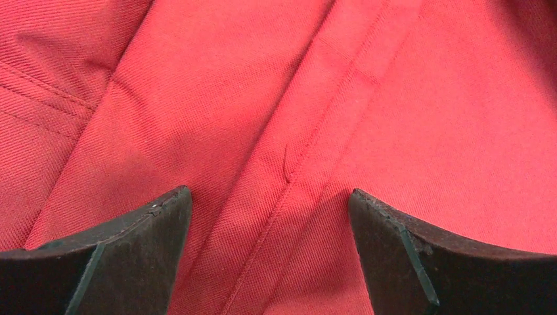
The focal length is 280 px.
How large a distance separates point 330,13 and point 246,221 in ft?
0.357

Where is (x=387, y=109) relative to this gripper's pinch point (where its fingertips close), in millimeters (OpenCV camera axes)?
(63, -44, 1)

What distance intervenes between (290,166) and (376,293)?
63mm

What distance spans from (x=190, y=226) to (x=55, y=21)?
0.337ft

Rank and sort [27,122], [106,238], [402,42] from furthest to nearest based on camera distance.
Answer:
1. [402,42]
2. [27,122]
3. [106,238]

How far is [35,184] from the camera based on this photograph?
0.123 metres

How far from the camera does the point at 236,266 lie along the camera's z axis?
132 mm

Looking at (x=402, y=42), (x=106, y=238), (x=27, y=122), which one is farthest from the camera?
(x=402, y=42)

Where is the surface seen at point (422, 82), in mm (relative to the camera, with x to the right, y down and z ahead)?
(80, -42, 152)

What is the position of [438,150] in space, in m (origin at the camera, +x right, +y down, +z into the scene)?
(0.088, -0.005, 0.150)

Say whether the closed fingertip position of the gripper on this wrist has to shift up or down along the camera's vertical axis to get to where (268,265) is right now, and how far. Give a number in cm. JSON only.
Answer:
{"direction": "down", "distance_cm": 3.2}

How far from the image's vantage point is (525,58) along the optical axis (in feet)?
0.516

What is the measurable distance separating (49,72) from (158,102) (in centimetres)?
4.5

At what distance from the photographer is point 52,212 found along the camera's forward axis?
0.124m

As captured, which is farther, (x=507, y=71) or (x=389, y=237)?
(x=507, y=71)

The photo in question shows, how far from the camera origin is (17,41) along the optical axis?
111 mm

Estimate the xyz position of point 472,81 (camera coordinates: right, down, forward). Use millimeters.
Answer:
(110, -43, 155)

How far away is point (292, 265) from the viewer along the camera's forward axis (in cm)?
14.0

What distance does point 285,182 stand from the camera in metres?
0.134

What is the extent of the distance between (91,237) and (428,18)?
0.602 feet

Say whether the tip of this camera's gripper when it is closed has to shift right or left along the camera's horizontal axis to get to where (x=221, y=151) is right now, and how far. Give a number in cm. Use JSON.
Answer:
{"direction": "left", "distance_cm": 2.3}

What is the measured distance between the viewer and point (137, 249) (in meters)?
0.091

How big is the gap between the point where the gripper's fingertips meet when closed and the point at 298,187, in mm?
23

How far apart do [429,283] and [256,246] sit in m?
0.076

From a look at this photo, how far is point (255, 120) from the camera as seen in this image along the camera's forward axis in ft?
0.461

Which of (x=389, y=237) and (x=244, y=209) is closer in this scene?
(x=389, y=237)
